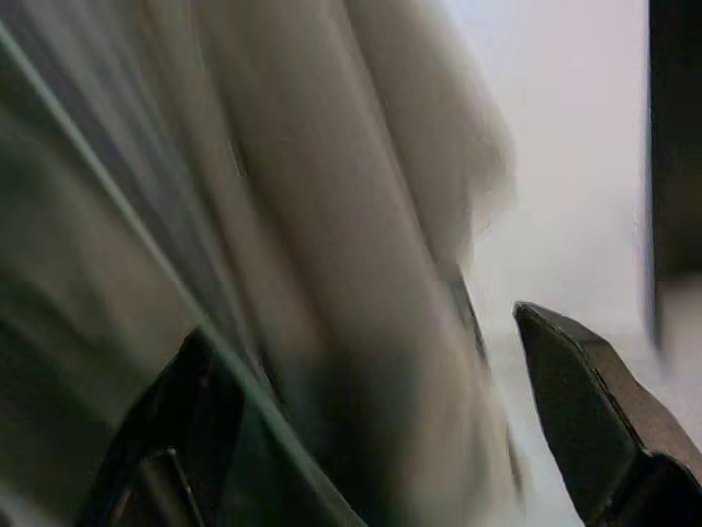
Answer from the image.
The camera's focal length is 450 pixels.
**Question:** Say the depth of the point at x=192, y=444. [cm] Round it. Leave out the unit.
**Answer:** 7

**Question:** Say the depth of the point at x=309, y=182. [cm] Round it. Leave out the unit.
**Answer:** 8

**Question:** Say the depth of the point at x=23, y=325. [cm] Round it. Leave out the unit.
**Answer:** 9

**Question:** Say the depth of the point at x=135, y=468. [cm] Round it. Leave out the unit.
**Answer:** 7

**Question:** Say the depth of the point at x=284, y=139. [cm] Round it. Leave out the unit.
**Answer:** 8

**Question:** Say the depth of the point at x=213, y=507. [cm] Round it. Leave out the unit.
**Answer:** 8

